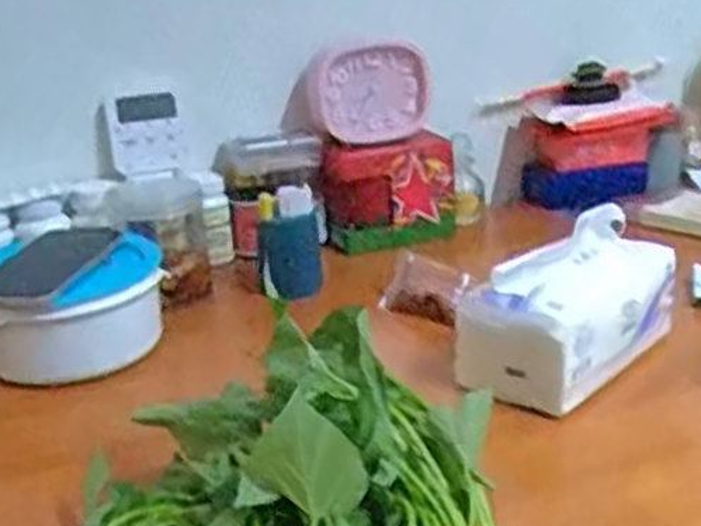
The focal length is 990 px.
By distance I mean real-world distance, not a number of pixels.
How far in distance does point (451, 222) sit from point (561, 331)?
401 mm

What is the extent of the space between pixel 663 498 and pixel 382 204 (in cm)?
51.3

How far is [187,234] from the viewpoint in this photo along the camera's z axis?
96.5 centimetres

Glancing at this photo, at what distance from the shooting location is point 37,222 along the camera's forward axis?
956 mm

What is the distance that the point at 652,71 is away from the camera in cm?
121.5

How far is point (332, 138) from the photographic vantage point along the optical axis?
103.2 cm

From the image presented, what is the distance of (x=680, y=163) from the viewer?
3.902 feet

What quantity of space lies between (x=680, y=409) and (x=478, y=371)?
0.141 m

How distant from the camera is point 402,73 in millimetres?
1031

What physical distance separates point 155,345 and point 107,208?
7.86 inches

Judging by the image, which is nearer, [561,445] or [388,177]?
[561,445]

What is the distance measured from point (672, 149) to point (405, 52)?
1.200 ft

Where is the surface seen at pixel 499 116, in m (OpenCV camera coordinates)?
(0.177, -0.175, 1.179)

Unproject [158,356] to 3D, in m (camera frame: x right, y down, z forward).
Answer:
(-0.160, 0.078, 0.832)

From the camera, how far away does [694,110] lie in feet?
3.924

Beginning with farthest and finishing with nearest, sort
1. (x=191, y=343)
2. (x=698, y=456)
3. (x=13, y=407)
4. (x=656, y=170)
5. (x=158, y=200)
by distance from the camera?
(x=656, y=170), (x=158, y=200), (x=191, y=343), (x=13, y=407), (x=698, y=456)

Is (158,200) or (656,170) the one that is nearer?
(158,200)

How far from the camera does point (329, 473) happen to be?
437 mm

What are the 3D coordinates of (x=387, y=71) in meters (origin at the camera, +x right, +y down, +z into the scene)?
(0.038, -0.199, 1.030)

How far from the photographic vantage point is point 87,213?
37.68 inches

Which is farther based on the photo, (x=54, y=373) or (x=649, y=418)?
(x=54, y=373)

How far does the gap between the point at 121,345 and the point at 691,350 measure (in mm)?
448

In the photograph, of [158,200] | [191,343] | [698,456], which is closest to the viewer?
[698,456]
